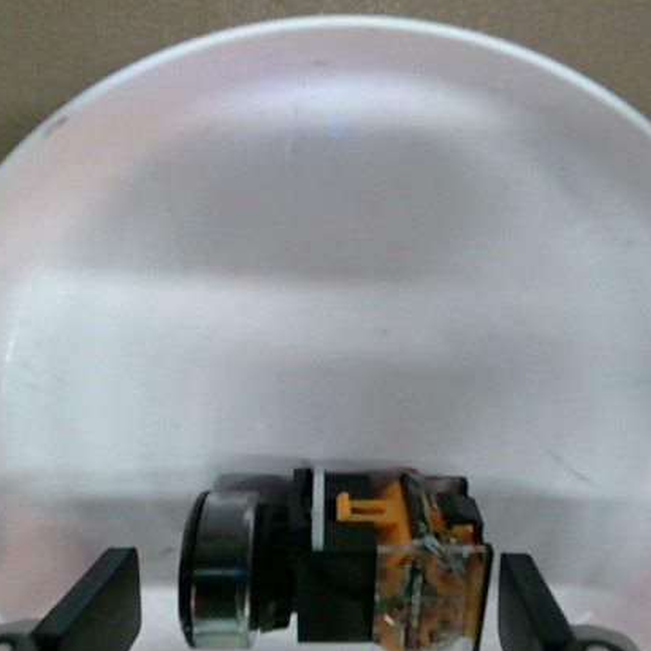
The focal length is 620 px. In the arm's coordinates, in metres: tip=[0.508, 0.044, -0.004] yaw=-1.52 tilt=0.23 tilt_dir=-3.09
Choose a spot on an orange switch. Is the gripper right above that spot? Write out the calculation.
Orange switch: at (330, 572)
Where the gripper would land: (324, 567)
Error right in the picture ~ 0.003 m
Error up in the picture ~ 0.023 m
Picture right, in the arm's axes = (cos(yaw), sin(yaw)) = (cos(-1.52), sin(-1.52)) = (0.051, -0.999)
Picture up, in the arm's axes = (-sin(yaw), cos(yaw)) = (0.999, 0.051)
Move = error right * picture right + error up * picture up = 0.003 * (0.051, -0.999) + 0.023 * (0.999, 0.051) = (0.023, -0.002) m
Goal = tip + move = (0.508, 0.044) + (0.023, -0.002) = (0.531, 0.042) m
Length of the move = sqrt(0.023**2 + (-0.002)**2) = 0.023 m
Lined up (within 0.02 m)? 0.023 >= 0.02, so no
